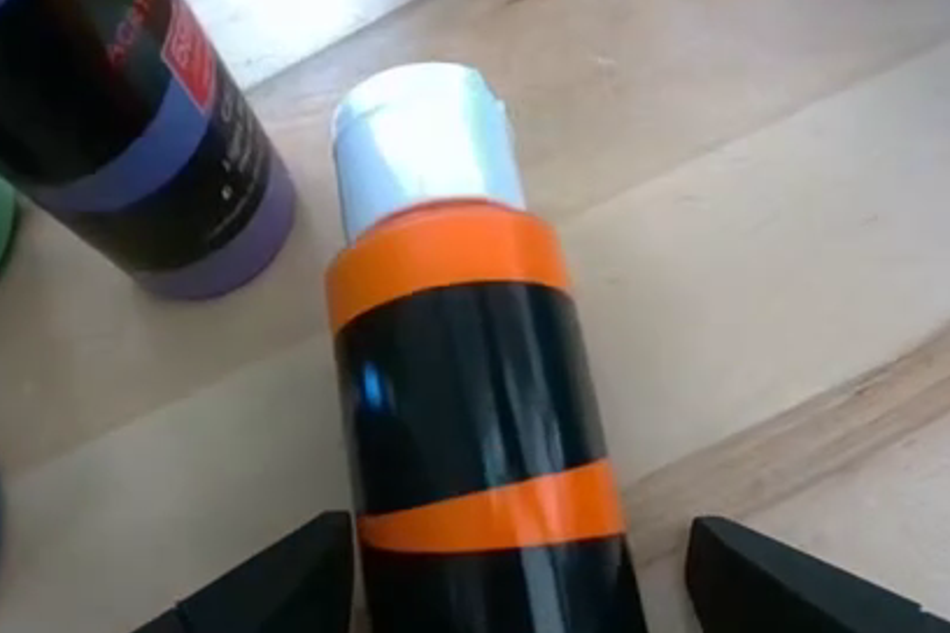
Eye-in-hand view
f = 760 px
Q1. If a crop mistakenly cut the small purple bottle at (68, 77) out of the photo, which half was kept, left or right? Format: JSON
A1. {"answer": "right"}

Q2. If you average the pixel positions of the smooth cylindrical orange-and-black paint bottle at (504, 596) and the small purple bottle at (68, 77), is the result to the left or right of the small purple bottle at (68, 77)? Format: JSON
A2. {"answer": "right"}

